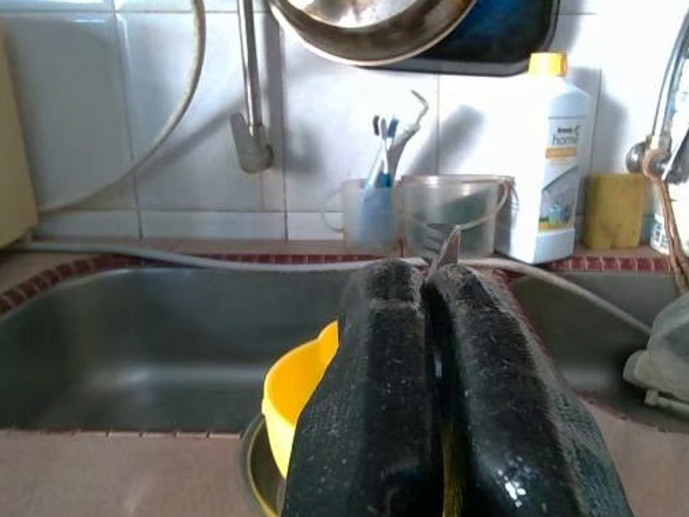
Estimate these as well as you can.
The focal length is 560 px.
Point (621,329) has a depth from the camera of 611 millimetres.
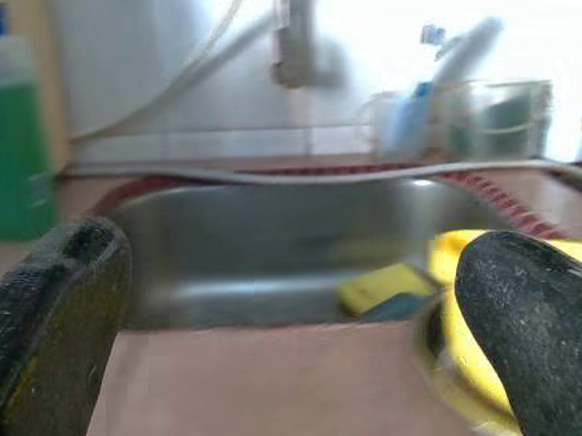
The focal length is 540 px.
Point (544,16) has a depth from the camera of 620 millimetres.
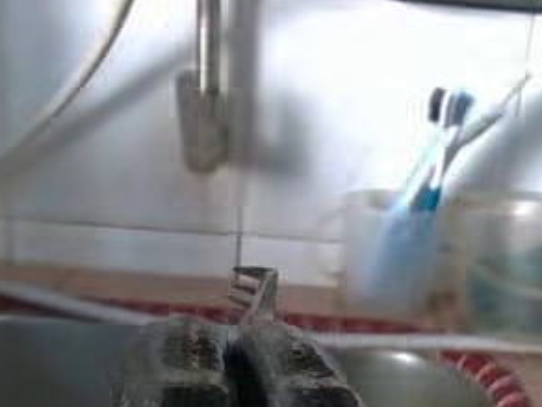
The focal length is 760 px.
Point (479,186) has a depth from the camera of 574 millimetres.
